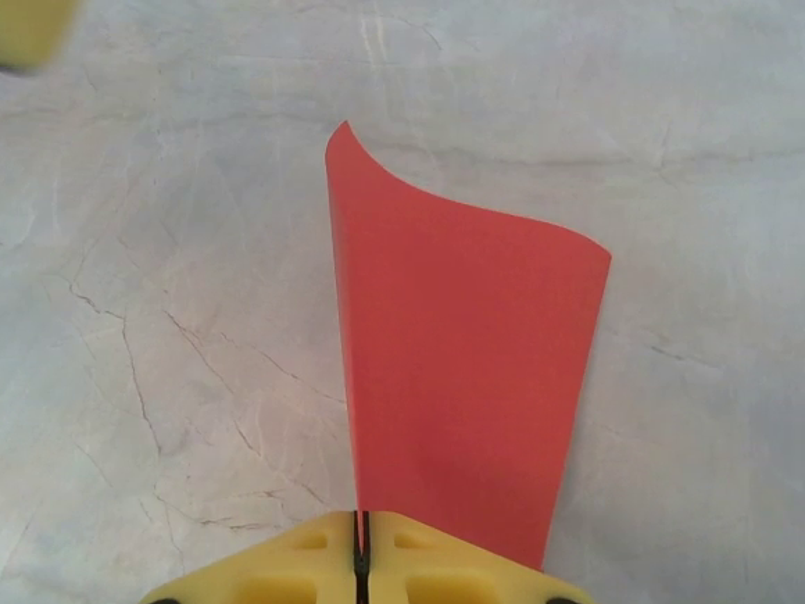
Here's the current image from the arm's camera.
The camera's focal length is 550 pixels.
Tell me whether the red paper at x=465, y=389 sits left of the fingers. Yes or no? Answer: no
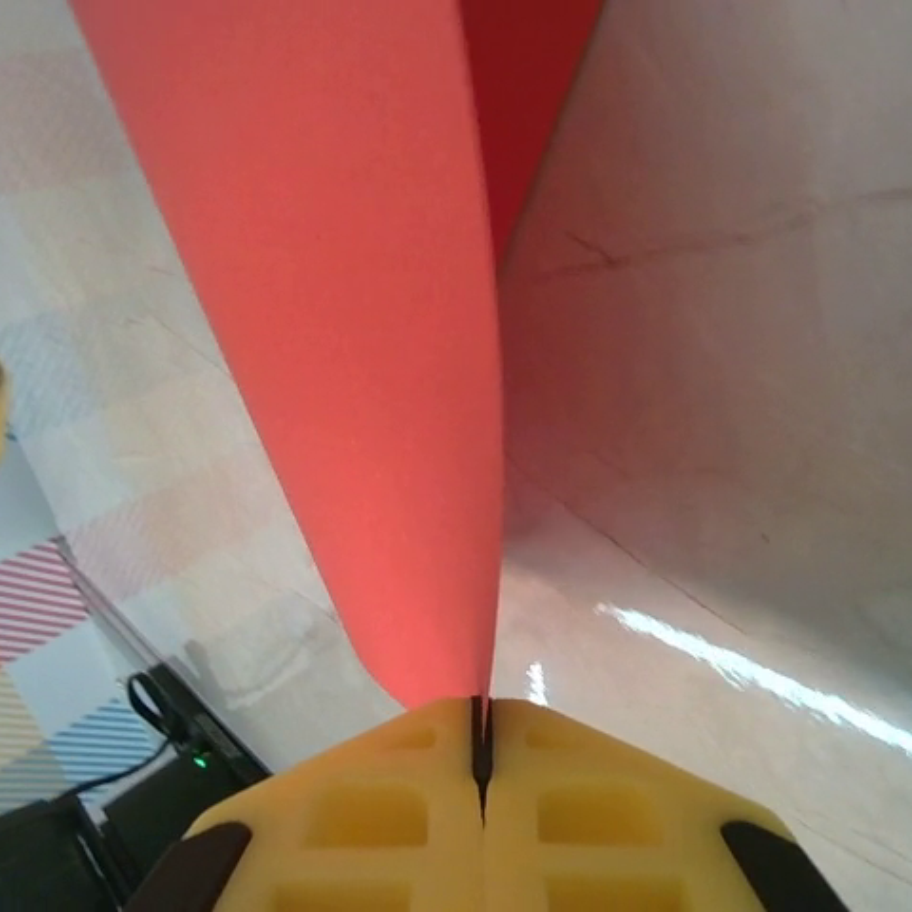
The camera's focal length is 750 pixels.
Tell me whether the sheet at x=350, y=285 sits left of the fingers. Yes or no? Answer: yes
